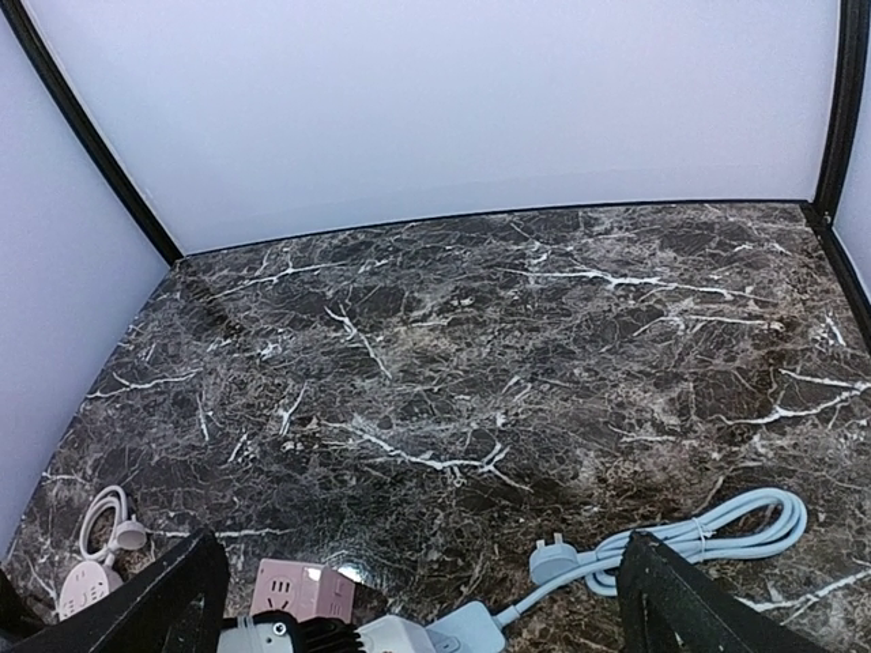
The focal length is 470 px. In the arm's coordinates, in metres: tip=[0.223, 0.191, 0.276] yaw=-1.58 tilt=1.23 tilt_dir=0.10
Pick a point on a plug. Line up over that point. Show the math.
Plug: at (554, 558)
Where the gripper would land: (533, 647)
Offset right in the image ≈ 0.022 m
Offset up in the image ≈ 0.060 m
Image right, in the arm's axes = (cos(yaw), sin(yaw)) = (cos(-1.58), sin(-1.58)) = (-0.009, -1.000)
Image up, in the arm's axes = (-sin(yaw), cos(yaw)) = (1.000, -0.009)
Move = offset right × image right + offset up × image up = 0.022 × (-0.009, -1.000) + 0.060 × (1.000, -0.009) = (0.060, -0.023) m
Target = tip + move = (0.223, 0.191) + (0.060, -0.023) = (0.283, 0.168) m
Distance to move = √(0.060² + (-0.023)²) = 0.064 m
Lined up to begin with (within 0.02 m)? 0.064 ≥ 0.02, so no
